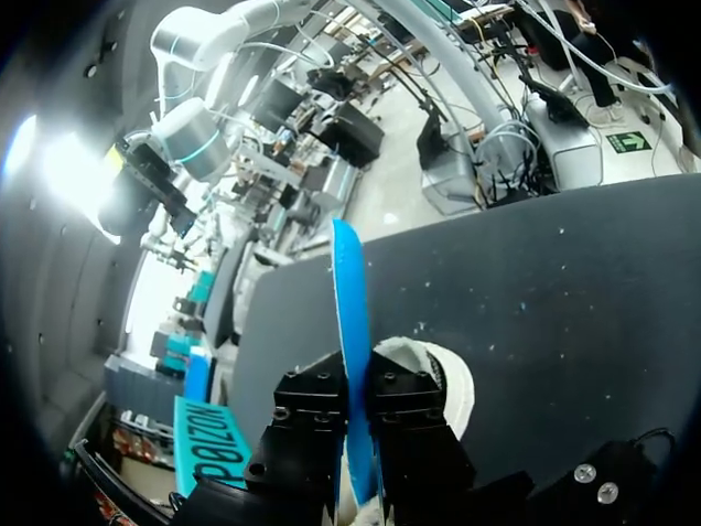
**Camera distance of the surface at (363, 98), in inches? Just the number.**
136.5

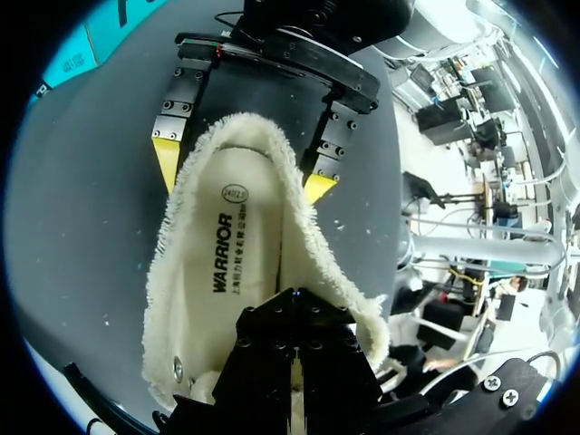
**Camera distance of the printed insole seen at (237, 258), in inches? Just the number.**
4.5

